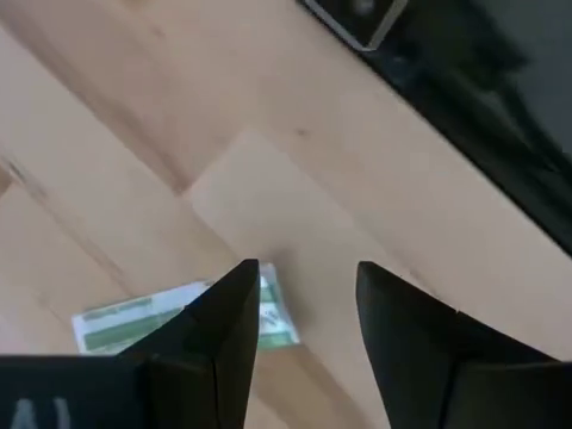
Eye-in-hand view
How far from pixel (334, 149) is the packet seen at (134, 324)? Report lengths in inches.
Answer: About 4.4 in.
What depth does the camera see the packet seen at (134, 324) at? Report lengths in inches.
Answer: About 6.3 in.
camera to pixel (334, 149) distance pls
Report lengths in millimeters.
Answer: About 166 mm.
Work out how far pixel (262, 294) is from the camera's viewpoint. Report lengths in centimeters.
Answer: About 16.2 cm.
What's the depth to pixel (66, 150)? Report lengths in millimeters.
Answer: About 164 mm.
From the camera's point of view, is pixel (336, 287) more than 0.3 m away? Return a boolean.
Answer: False
